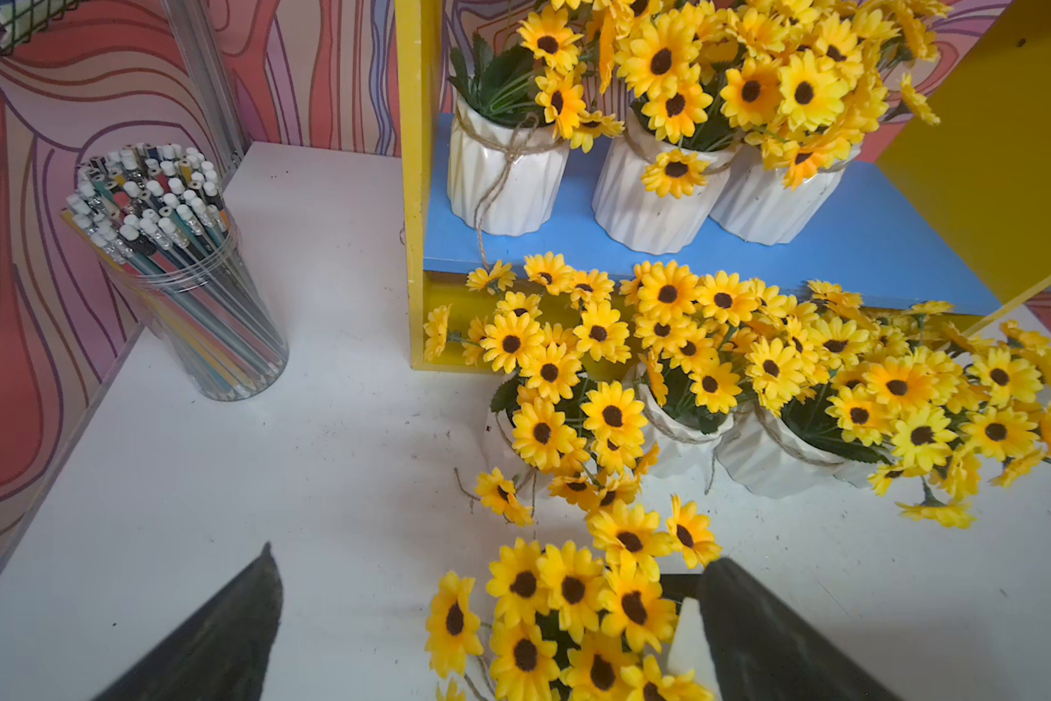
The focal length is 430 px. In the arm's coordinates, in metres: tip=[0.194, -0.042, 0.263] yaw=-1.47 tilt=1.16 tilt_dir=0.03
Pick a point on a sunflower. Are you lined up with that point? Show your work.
Sunflower: pixel (453, 624)
Where the gripper would land if lowered straight down: (445, 646)
Offset right in the picture ≈ 0.003 m
Offset up in the picture ≈ 0.008 m
Picture right, in the arm's axes = (cos(yaw), sin(yaw)) = (cos(-1.47), sin(-1.47)) = (0.101, -0.995)
Picture up, in the arm's axes = (-sin(yaw), cos(yaw)) = (0.995, 0.101)
Move = offset right × picture right + offset up × picture up = 0.003 × (0.101, -0.995) + 0.008 × (0.995, 0.101) = (0.008, -0.002) m
Target = tip + move = (0.194, -0.042) + (0.008, -0.002) = (0.202, -0.044) m
Distance to move = √(0.008² + (-0.002)²) = 0.008 m
Lined up (within 0.02 m)? 0.008 < 0.02, so yes
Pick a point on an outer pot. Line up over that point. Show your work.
Outer pot: pixel (520, 208)
Where the gripper would land if lowered straight down: (445, 646)
Offset right in the picture ≈ 0.036 m
Offset up in the picture ≈ 0.249 m
Picture right, in the arm's axes = (cos(yaw), sin(yaw)) = (cos(-1.47), sin(-1.47)) = (0.101, -0.995)
Picture up, in the arm's axes = (-sin(yaw), cos(yaw)) = (0.995, 0.101)
Move = offset right × picture right + offset up × picture up = 0.036 × (0.101, -0.995) + 0.249 × (0.995, 0.101) = (0.251, -0.011) m
Target = tip + move = (0.194, -0.042) + (0.251, -0.011) = (0.445, -0.053) m
Distance to move = √(0.251² + (-0.011)²) = 0.251 m
Lined up before moving (within 0.02 m)? 0.251 ≥ 0.02, so no
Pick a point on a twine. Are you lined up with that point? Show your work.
Twine: pixel (520, 134)
Where the gripper would land if lowered straight down: (445, 646)
Offset right in the picture ≈ 0.025 m
Offset up in the picture ≈ 0.248 m
Picture right, in the arm's axes = (cos(yaw), sin(yaw)) = (cos(-1.47), sin(-1.47)) = (0.101, -0.995)
Picture up, in the arm's axes = (-sin(yaw), cos(yaw)) = (0.995, 0.101)
Move = offset right × picture right + offset up × picture up = 0.025 × (0.101, -0.995) + 0.248 × (0.995, 0.101) = (0.249, 0.000) m
Target = tip + move = (0.194, -0.042) + (0.249, 0.000) = (0.443, -0.042) m
Distance to move = √(0.249² + 0.000²) = 0.249 m
Lined up (within 0.02 m)? 0.249 ≥ 0.02, so no
